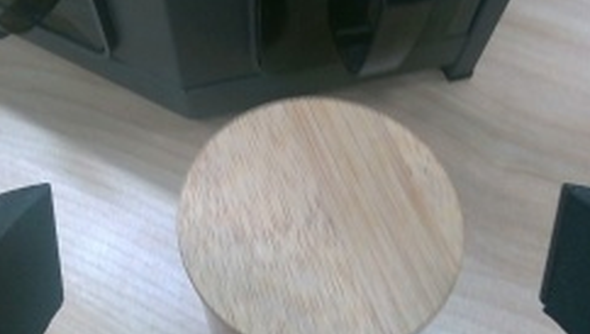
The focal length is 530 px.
Prompt: How far is the surface at column 184, row 325 from where the picture was taken in inches?
Response: That's 7.6 inches.

Prompt: please estimate depth for the surface at column 522, row 10
(Unit: inches)
Response: Estimated at 11.4 inches.

Prompt: What's farther from the viewpoint: the surface at column 142, row 142 or the surface at column 227, row 137?
Response: It's the surface at column 142, row 142.

Prompt: Is the surface at column 225, row 88 further back in the scene than the surface at column 308, row 169? Reply YES or NO.
Response: YES

Prompt: Is the surface at column 276, row 169 more distant from the camera than 8 inches? Reply YES or NO.
Response: NO

